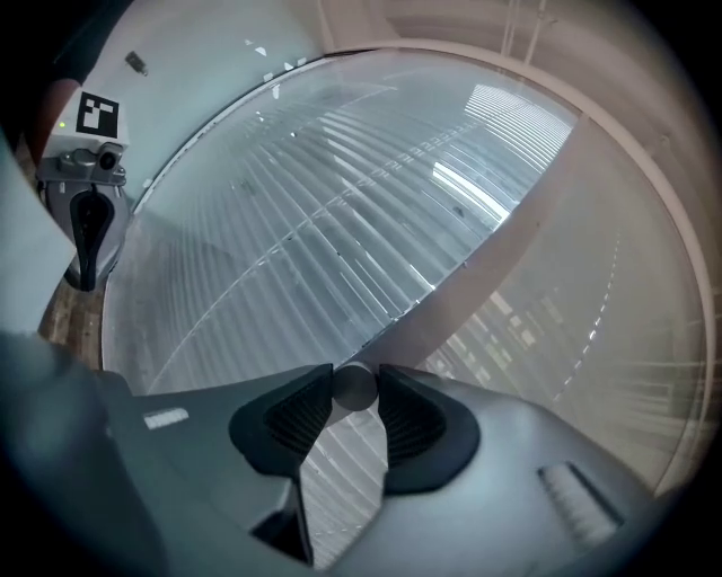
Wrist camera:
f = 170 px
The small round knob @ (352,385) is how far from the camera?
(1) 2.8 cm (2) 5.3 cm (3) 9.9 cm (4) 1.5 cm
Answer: (3)
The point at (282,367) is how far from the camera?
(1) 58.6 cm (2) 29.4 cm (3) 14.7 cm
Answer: (3)
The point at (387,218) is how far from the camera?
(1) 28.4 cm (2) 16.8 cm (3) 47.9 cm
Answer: (2)
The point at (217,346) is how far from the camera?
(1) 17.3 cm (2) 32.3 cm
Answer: (1)
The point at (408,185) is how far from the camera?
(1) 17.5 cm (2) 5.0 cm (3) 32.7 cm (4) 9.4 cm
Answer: (1)
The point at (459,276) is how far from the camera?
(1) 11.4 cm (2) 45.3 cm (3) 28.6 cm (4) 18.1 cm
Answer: (1)
